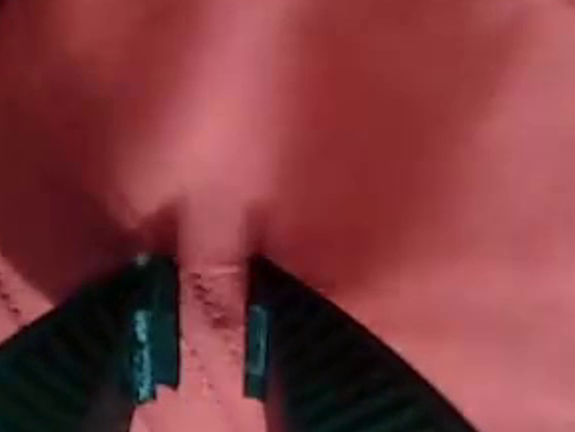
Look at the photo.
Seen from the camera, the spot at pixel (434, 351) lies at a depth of 6 inches.
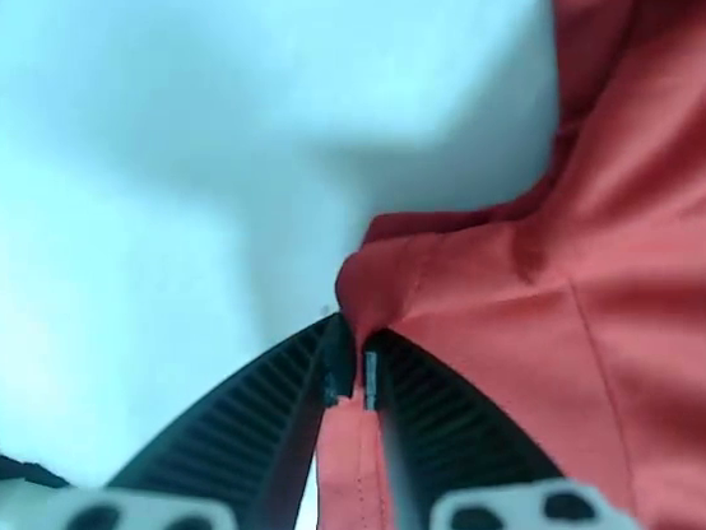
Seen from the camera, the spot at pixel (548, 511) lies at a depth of 3 inches.
